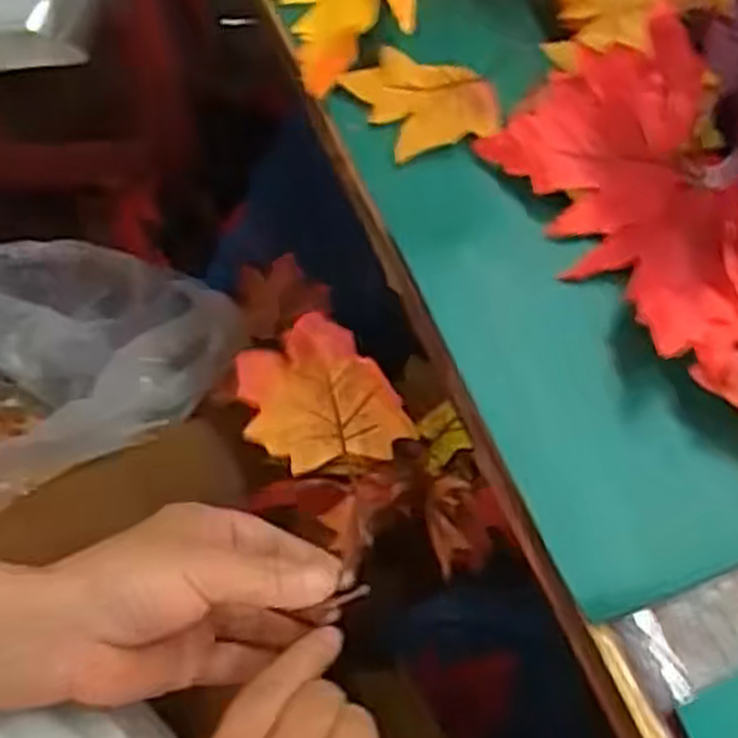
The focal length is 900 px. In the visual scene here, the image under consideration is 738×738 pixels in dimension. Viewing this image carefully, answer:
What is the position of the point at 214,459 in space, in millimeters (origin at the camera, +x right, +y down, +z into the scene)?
(-108, 61, 638)

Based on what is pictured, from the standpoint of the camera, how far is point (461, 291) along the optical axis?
0.427 m

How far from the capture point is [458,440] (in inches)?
23.85

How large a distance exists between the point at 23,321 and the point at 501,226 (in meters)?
0.543

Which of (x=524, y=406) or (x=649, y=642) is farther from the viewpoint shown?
(x=524, y=406)

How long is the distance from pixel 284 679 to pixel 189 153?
3.064 ft

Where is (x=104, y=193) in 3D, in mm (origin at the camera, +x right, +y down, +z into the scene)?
(-358, -240, 1200)

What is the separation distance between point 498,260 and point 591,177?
0.189 ft

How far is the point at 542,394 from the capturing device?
1.389 feet

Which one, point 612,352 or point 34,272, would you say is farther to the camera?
point 34,272

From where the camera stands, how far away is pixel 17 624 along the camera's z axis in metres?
0.355

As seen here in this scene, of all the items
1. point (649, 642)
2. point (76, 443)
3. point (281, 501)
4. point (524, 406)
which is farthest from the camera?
point (76, 443)

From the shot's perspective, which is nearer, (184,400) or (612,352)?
(612,352)

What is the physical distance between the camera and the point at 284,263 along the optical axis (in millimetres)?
778

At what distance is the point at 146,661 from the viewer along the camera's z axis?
1.273 feet

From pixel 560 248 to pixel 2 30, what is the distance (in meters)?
0.652

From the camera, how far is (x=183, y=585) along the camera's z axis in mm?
371

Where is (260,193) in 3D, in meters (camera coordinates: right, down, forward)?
(-0.136, -0.222, 1.108)

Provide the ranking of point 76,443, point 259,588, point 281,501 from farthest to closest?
point 76,443, point 281,501, point 259,588

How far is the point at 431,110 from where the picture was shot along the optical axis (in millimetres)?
439

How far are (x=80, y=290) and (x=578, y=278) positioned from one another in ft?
1.775

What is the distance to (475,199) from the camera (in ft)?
1.385

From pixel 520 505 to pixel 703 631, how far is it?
0.084m
